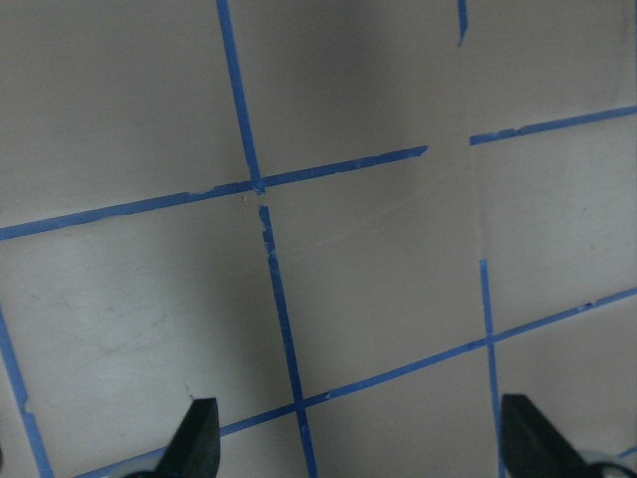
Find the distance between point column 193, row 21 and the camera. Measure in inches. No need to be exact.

16in.

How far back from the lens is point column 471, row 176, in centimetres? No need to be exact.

54cm.

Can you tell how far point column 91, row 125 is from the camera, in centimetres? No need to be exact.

38cm.

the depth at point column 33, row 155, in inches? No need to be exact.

14in.

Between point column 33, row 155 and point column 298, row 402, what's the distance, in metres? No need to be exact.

0.34m.

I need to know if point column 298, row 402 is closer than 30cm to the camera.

No.

